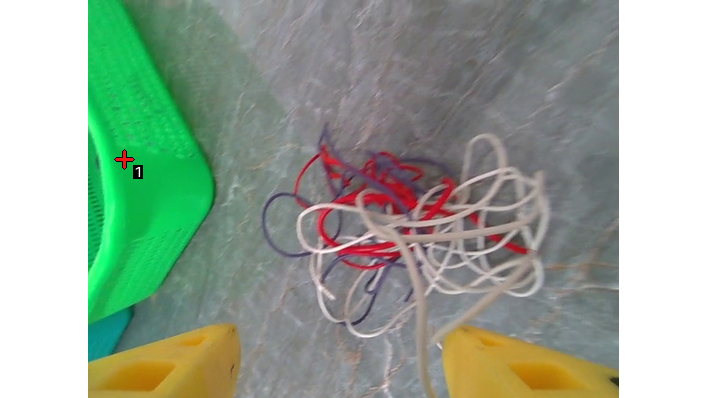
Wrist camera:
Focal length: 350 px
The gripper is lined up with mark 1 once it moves 5 inches to the left and 0 inches up.
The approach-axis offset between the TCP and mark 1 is 5 inches.
